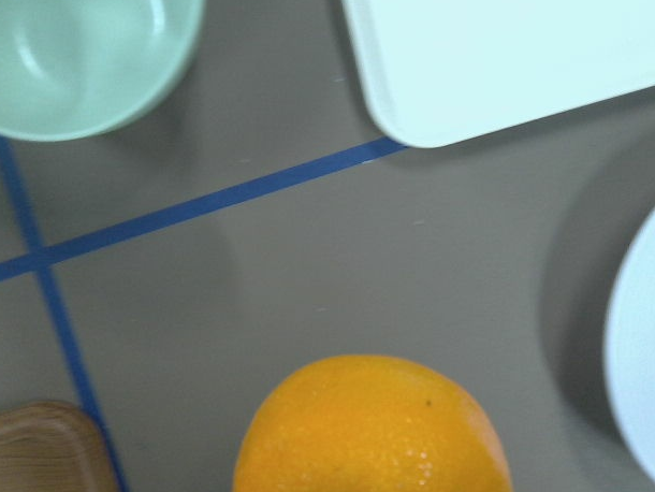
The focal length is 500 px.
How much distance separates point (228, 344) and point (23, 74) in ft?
0.588

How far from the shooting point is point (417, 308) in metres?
0.286

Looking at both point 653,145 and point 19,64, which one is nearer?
point 19,64

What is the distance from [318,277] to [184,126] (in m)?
0.112

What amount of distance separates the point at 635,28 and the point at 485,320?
18.1 centimetres

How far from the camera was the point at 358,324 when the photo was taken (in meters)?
0.286

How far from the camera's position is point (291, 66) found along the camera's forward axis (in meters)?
0.272

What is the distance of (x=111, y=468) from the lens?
289mm

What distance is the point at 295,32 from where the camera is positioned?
10.63 inches

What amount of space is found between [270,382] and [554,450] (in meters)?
0.172

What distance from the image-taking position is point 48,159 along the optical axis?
0.273 m

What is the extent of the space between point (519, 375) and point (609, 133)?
0.481ft

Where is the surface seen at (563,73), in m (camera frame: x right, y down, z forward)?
(0.129, -0.095, 0.273)

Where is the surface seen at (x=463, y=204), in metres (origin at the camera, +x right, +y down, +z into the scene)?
(0.077, -0.023, 0.281)

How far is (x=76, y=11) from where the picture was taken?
25.9 cm

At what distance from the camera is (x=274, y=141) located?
0.904ft

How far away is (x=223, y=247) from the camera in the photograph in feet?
0.919

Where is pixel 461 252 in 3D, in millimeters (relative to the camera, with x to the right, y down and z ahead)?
(76, 4, 283)

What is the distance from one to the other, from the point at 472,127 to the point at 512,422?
171mm
